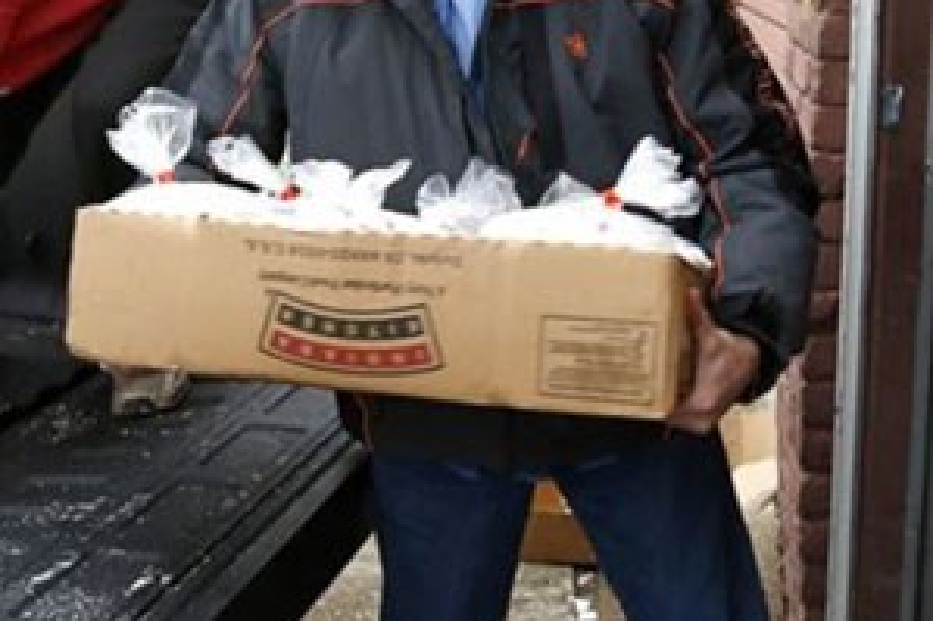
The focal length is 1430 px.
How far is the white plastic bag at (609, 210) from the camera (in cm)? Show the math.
Edges: (480, 230), (710, 264)
True size ≈ 32.3 cm
Size in the image = √((710 - 480)² + (264 - 230)²) = 232 px
Depth = focal length · true size / size in the image = 1430 · 32.3 / 232 = 199.1 cm
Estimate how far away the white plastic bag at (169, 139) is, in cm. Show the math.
Edges: (104, 204), (285, 204)
True size ≈ 26.4 cm
Size in the image = 285 - 104 = 181 px
Depth = focal length · true size / size in the image = 1430 · 26.4 / 181 = 208.6 cm
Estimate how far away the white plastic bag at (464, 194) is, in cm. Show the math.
Edges: (418, 219), (513, 180)
True size ≈ 14.2 cm
Size in the image = √((513 - 418)² + (219 - 180)²) = 103 px
Depth = focal length · true size / size in the image = 1430 · 14.2 / 103 = 197.1 cm
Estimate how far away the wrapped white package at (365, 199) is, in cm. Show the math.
Edges: (298, 220), (418, 220)
True size ≈ 16.8 cm
Size in the image = 418 - 298 = 120 px
Depth = focal length · true size / size in the image = 1430 · 16.8 / 120 = 200.2 cm
